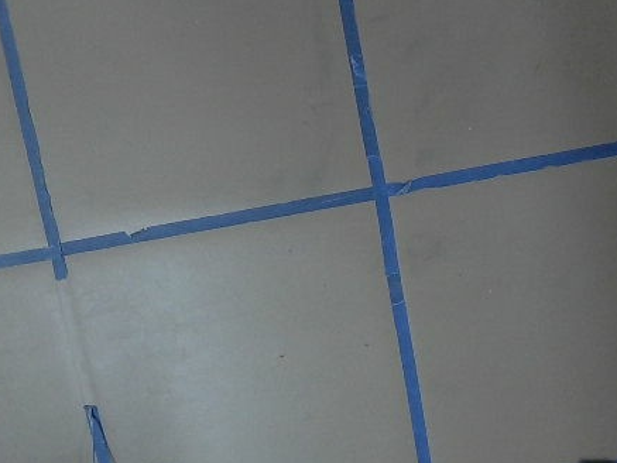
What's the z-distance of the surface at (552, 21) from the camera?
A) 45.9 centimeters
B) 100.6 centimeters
A

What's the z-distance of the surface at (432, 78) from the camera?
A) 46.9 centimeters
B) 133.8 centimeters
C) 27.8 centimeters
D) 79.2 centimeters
A

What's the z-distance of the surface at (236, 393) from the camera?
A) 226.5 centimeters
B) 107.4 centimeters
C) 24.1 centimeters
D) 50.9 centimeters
D

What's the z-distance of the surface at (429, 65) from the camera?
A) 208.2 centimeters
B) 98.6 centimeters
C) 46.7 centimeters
C

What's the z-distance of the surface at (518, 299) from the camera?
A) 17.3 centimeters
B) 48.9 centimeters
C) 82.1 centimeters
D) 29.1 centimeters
B

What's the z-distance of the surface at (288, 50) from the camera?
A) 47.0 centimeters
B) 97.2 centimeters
A

